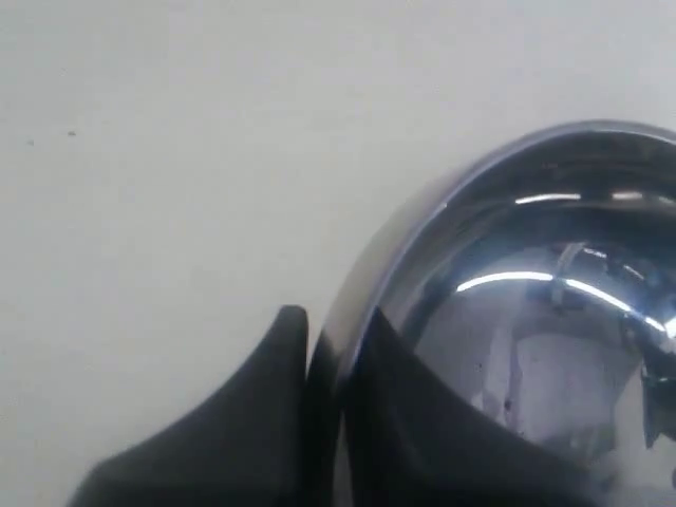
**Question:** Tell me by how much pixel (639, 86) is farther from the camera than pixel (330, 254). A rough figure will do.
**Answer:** 5 inches.

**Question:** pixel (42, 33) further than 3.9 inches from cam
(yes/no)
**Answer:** Yes.

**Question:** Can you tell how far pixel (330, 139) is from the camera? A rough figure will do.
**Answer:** 9 inches.

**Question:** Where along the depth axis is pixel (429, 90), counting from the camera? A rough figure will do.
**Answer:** 11 inches.

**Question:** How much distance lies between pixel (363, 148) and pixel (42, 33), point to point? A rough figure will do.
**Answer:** 5 inches.

